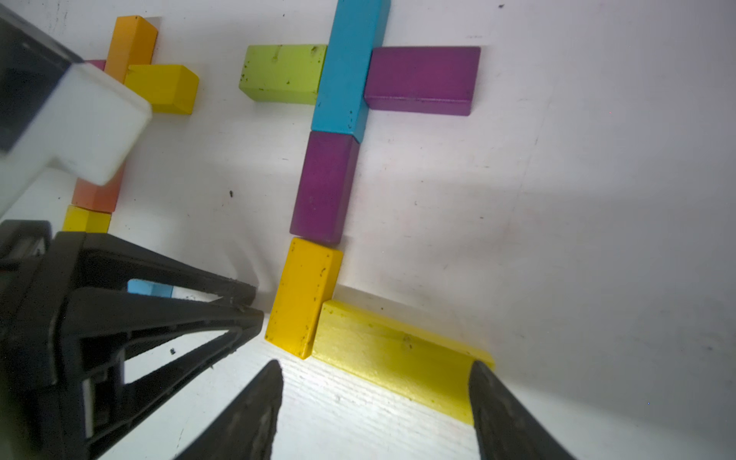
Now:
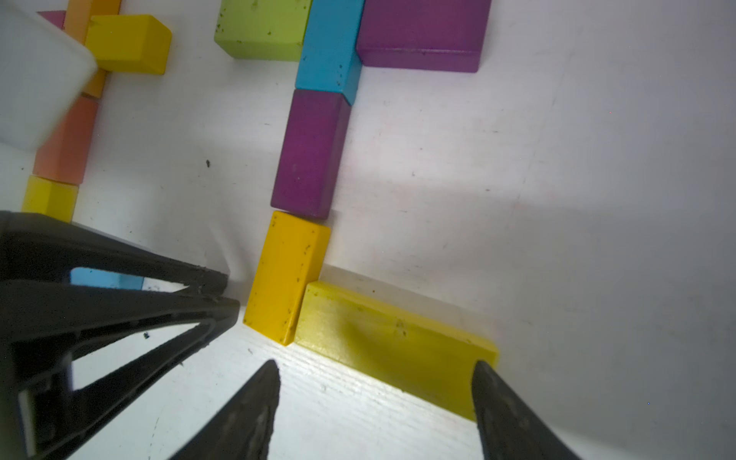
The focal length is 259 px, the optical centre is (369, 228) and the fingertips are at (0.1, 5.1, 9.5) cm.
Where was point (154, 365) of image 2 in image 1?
[189, 366]
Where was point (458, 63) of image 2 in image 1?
[452, 109]
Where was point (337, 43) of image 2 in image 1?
[347, 92]
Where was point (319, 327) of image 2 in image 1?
[334, 341]
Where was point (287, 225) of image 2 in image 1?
[305, 250]
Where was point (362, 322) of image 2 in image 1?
[372, 336]
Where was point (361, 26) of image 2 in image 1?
[368, 78]
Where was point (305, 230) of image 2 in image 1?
[321, 255]
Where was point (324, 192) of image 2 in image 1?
[337, 221]
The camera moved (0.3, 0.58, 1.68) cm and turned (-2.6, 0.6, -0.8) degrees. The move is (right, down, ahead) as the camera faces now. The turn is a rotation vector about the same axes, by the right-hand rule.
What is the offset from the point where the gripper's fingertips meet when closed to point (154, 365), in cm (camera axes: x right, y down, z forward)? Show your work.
In image 1: (189, 366)
Lens distortion: small
With the camera's turn undone = (189, 366) rotated by (2.6, -0.6, 0.8) degrees = (187, 350)
Disparity in x = 187 − 154 = 33 px
Pixels from centre = 187 − 369 = -182 px
Depth = (focal length × move right − pixels from centre × move ahead) ÷ disparity = (259 × 0.3 − (-182) × 1.68) ÷ 33 = (77.7 − (-305.76)) ÷ 33 = 383.46 ÷ 33 = 11.6 cm
Right of the camera ≈ -9.7 cm
Down from the camera ≈ 5.8 cm
From the fingertips = (right, down, depth) − fingertips = (-9.7, 5.8, 11.6) − (0.1, 5.1, 9.5) = (-9.8, 0.7, 2.1) cm
Would closing now pinch that exact spot? no
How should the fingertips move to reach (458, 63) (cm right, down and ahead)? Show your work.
In image 1: (452, 109)
Lens distortion: small
With the camera's turn undone = (452, 109) rotated by (2.6, -0.6, 0.8) degrees = (453, 96)
Disparity in y = 96 − 63 = 33 px
Pixels from centre = 96 − 228 = -132 px
Depth = (focal length × move down − pixels from centre × move ahead) ÷ disparity = (259 × 0.58 − (-132) × 1.68) ÷ 33 = (150.22 − (-221.76)) ÷ 33 = 371.98 ÷ 33 = 11.3 cm
Right of the camera ≈ 3.9 cm
Down from the camera ≈ -6.7 cm
From the fingertips = (right, down, depth) − fingertips = (3.9, -6.7, 11.3) − (0.1, 5.1, 9.5) = (3.8, -11.8, 1.8) cm
Would closing now pinch that exact spot? no
